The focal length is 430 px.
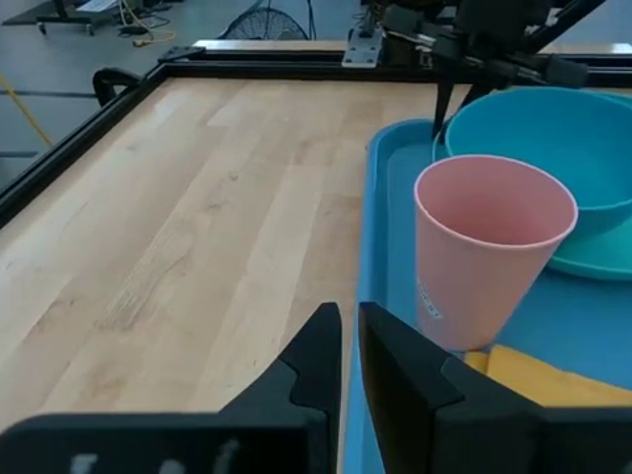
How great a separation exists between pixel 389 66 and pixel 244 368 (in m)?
0.491

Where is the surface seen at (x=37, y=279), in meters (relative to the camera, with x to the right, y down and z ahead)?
(-0.233, 0.036, 0.348)

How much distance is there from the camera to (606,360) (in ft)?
0.891

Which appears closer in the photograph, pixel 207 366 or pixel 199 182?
pixel 207 366

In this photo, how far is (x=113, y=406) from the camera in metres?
0.262

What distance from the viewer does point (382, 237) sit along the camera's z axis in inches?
14.18

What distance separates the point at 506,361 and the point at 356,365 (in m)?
0.092

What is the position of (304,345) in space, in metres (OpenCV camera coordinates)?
(-0.002, 0.020, 0.079)

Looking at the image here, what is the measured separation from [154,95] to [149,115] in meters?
0.065

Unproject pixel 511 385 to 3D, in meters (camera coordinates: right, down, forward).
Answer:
(0.114, 0.087, 0.250)

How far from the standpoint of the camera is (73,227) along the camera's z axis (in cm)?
39.9

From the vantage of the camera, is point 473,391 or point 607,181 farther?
point 607,181

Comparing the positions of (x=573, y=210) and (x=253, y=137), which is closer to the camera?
(x=573, y=210)

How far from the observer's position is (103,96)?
0.631 metres

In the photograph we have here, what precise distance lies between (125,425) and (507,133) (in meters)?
0.390

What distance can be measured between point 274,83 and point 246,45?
0.165 m

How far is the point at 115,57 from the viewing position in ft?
10.790

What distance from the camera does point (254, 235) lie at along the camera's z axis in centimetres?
38.0

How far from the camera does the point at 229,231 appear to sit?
38.5 centimetres

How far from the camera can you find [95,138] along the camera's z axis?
20.71 inches

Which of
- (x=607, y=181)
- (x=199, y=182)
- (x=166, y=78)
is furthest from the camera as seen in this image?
(x=166, y=78)

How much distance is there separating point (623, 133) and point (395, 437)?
1.151 feet

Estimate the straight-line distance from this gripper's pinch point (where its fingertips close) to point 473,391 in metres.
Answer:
0.050

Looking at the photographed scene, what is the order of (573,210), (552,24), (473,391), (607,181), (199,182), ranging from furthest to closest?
(552,24) → (199,182) → (607,181) → (573,210) → (473,391)

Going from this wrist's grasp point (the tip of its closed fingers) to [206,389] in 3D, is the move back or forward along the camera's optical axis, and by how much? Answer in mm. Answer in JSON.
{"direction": "forward", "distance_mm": 159}

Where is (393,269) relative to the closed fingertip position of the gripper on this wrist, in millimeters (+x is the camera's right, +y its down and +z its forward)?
(54, 5, 231)

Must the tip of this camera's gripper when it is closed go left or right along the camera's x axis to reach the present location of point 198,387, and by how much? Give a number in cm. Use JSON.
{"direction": "left", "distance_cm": 8.3}
